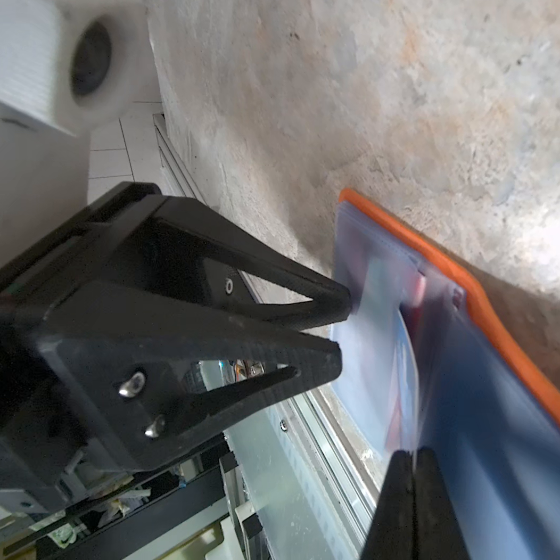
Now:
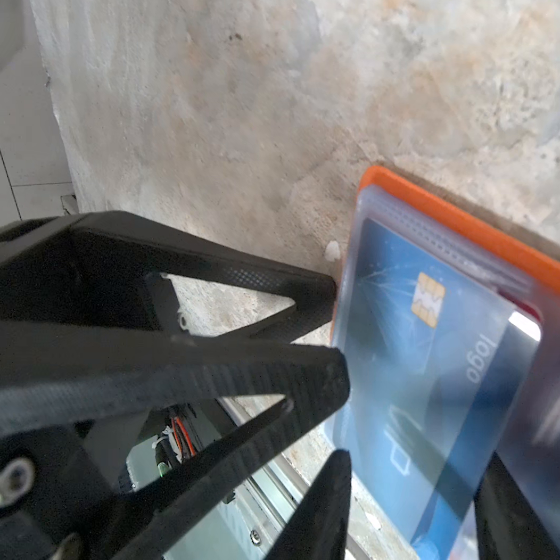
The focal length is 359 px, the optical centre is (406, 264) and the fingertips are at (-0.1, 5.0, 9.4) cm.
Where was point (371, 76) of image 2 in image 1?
[389, 108]
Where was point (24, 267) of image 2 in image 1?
[126, 246]
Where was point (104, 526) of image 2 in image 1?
[177, 414]
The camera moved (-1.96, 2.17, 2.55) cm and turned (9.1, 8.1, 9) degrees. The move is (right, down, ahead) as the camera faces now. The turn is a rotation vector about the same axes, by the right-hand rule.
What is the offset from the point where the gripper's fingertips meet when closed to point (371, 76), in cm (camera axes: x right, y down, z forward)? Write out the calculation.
Same point in image 1: (389, 108)
Lens distortion: small
Corrected for the turn = (389, 108) rotated by (-9.1, -8.1, -9) degrees = (321, 178)
Parallax in y = 178 − 76 = 102 px
Pixels from centre = 178 − 264 = -86 px
Depth = (focal length × move down − pixels from centre × move ahead) ÷ parallax = (359 × 2.17 − (-86) × 2.55) ÷ 102 = (779.03 − (-219.3)) ÷ 102 = 998.33 ÷ 102 = 9.8 cm
Right of the camera ≈ -1.0 cm
Down from the camera ≈ -4.8 cm
From the fingertips = (right, down, depth) − fingertips = (-1.0, -4.8, 9.8) − (-0.1, 5.0, 9.4) = (-0.9, -9.8, 0.4) cm
Between the fingers? no
